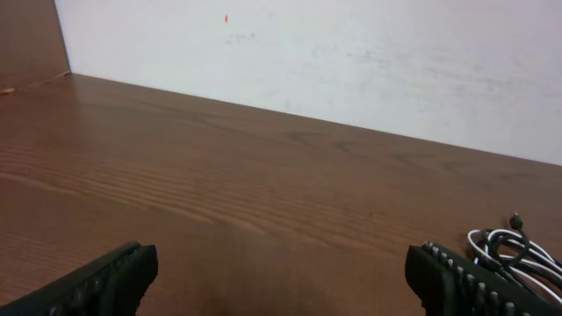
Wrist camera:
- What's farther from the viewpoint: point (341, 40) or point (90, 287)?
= point (341, 40)
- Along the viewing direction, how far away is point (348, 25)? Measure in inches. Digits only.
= 20.6
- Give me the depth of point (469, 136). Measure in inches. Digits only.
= 23.6
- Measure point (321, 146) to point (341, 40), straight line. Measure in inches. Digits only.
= 8.1
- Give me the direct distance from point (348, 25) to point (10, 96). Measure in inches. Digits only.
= 24.4
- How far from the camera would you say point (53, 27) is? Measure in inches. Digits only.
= 22.7
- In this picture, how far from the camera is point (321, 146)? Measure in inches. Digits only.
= 20.3
